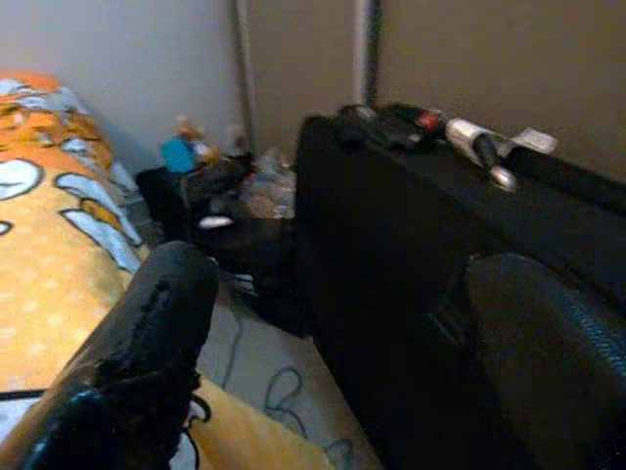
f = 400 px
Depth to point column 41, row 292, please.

33.0 cm

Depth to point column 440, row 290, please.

45.6 cm

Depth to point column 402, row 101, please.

86.9 cm

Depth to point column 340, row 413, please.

86.7 cm

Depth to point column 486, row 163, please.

48.5 cm

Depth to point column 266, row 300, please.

104.9 cm

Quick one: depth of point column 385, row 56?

87.1 cm

